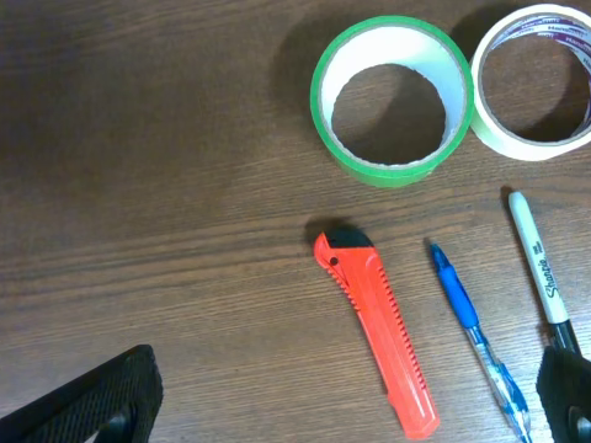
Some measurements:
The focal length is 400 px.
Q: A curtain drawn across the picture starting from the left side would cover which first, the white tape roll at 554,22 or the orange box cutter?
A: the orange box cutter
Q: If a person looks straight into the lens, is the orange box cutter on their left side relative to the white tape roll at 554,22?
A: no
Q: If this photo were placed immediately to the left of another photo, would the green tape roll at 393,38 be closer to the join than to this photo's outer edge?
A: yes
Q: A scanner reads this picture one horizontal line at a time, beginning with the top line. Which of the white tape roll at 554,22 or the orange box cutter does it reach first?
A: the white tape roll
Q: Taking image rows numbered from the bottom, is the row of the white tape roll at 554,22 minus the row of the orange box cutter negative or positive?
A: positive
